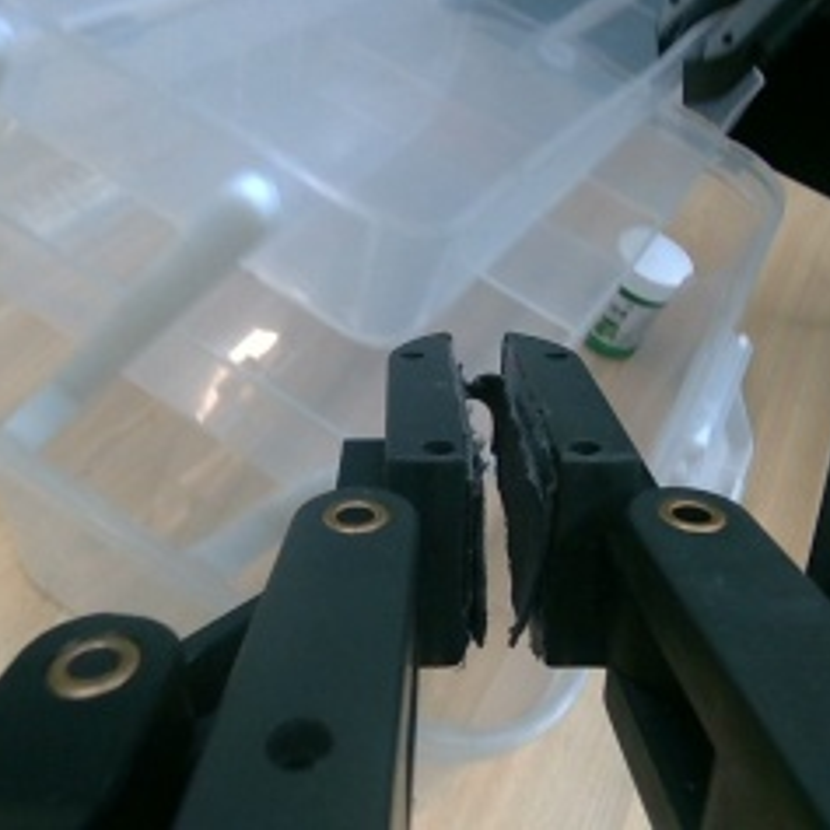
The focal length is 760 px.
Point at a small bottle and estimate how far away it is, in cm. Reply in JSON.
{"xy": [611, 341], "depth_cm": 39.3}
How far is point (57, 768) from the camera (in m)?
0.05
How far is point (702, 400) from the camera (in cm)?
25.2
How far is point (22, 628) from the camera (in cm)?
25.3
